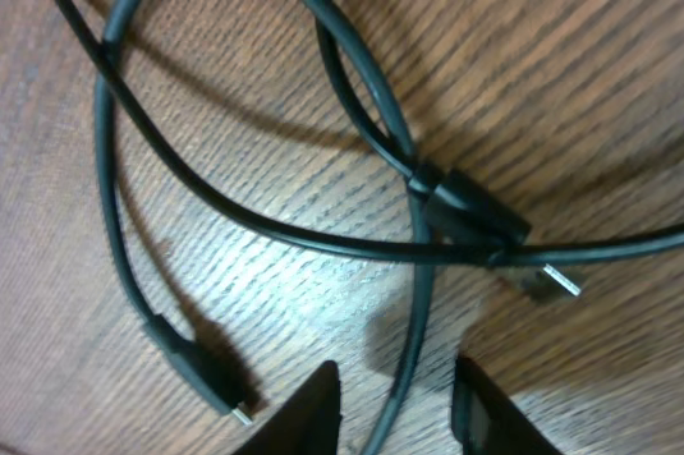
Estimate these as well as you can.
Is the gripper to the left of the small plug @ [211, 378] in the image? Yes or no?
no
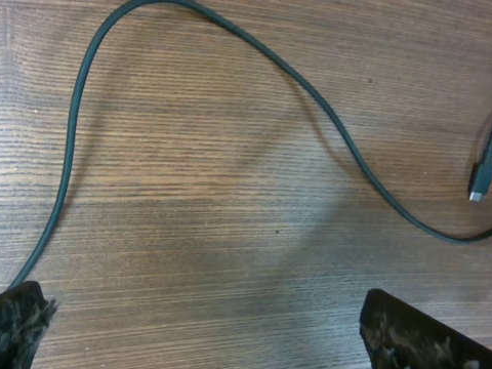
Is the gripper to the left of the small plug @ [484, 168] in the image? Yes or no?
yes
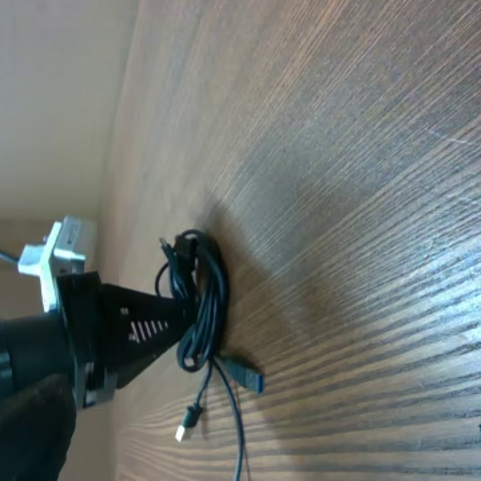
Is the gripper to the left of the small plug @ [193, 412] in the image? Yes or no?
no
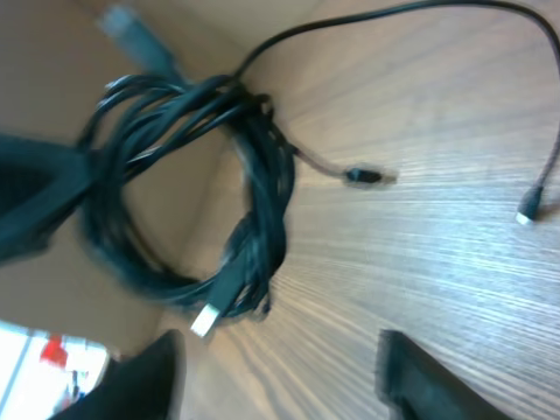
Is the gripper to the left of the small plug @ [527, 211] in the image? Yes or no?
yes
